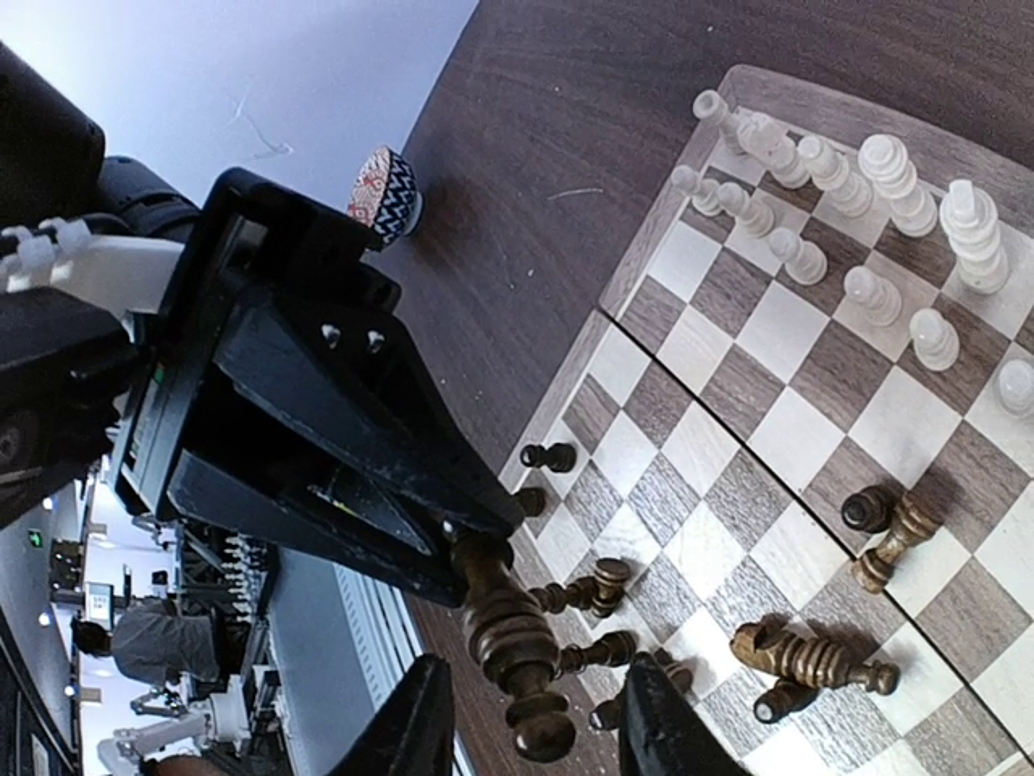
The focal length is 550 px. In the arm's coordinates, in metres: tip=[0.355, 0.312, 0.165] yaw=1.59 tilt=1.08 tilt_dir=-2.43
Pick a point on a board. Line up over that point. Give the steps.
Board: pixel (727, 400)
Going straight down, the gripper lands at: (533, 677)
Error right in the picture: about -0.023 m (measured parallel to the ground, though from here the point appears right of the landing spot)
Error up in the picture: about 0.082 m
Picture right, in the arm's axes = (cos(yaw), sin(yaw)) = (cos(1.59), sin(1.59)) = (-0.019, 1.000)
Picture up, in the arm's axes = (-sin(yaw), cos(yaw)) = (-1.000, -0.019)
Move = error right * picture right + error up * picture up = -0.023 * (-0.019, 1.000) + 0.082 * (-1.000, -0.019) = (-0.082, -0.025) m
Target = tip + move = (0.355, 0.312) + (-0.082, -0.025) = (0.273, 0.287) m
Length of the move = sqrt((-0.082)^2 + (-0.025)^2) = 0.086 m
Lined up before the move (within 0.02 m)? 0.086 >= 0.02, so no
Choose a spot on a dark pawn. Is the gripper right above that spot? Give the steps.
Dark pawn: pixel (558, 456)
Going straight down, the gripper lands at: (533, 677)
Error right in the picture: about -0.118 m (measured parallel to the ground, though from here the point appears right of the landing spot)
Error up in the picture: about 0.076 m
Picture right, in the arm's axes = (cos(yaw), sin(yaw)) = (cos(1.59), sin(1.59)) = (-0.019, 1.000)
Picture up, in the arm's axes = (-sin(yaw), cos(yaw)) = (-1.000, -0.019)
Move = error right * picture right + error up * picture up = -0.118 * (-0.019, 1.000) + 0.076 * (-1.000, -0.019) = (-0.074, -0.119) m
Target = tip + move = (0.355, 0.312) + (-0.074, -0.119) = (0.281, 0.193) m
Length of the move = sqrt((-0.074)^2 + (-0.119)^2) = 0.140 m
Lined up (within 0.02 m)? 0.140 >= 0.02, so no
